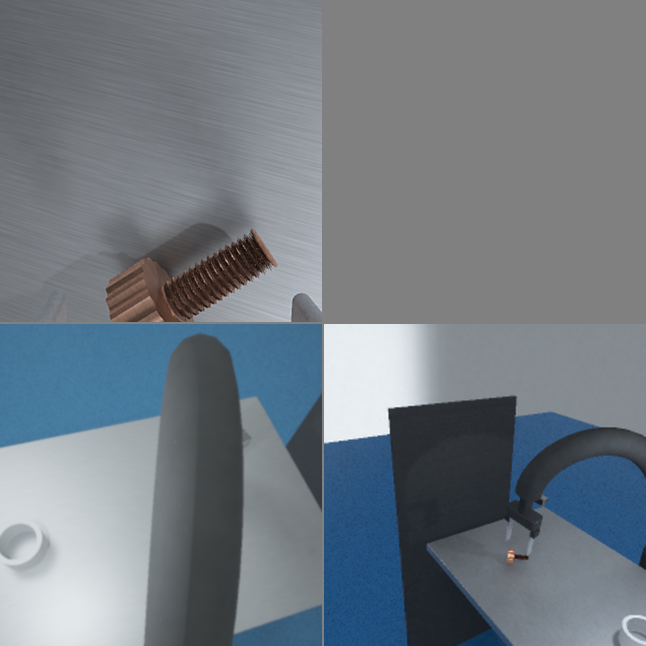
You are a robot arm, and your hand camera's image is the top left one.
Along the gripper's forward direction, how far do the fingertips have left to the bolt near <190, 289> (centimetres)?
about 3.1 centimetres
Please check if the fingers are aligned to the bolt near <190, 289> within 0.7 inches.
yes
